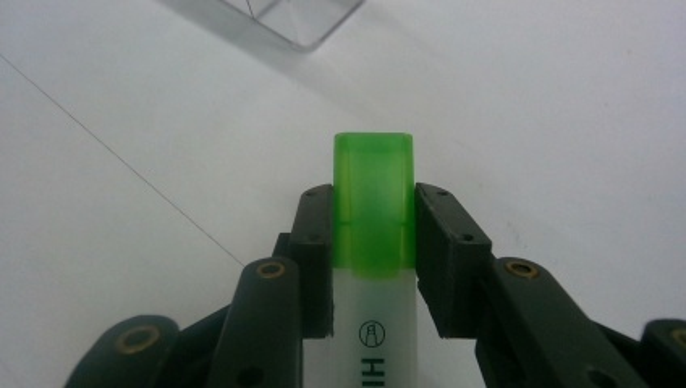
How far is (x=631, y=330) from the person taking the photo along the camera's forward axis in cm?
14.1

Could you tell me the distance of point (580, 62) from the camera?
0.190 metres

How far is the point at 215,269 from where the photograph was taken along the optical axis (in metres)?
0.156

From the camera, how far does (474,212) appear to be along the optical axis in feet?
0.529

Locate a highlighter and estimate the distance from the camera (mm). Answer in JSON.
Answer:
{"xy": [372, 212], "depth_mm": 94}

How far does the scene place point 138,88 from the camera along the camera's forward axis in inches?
7.66

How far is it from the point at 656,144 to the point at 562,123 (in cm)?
4.4

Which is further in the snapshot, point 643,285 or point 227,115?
point 227,115

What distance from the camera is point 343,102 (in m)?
0.186

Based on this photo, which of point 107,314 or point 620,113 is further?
point 620,113

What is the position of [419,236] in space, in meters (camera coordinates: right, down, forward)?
(0.020, 0.011, 0.091)

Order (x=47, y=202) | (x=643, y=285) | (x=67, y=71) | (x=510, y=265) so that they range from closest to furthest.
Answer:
(x=510, y=265) → (x=643, y=285) → (x=47, y=202) → (x=67, y=71)

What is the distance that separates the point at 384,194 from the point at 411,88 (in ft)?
0.367

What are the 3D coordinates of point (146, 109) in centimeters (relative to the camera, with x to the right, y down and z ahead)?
(-10.6, -4.6, 18.9)

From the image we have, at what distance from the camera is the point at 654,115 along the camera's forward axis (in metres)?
0.176

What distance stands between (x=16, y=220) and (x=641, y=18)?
13.63 inches

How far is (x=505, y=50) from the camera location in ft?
0.638

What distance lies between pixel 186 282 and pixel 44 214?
0.082m
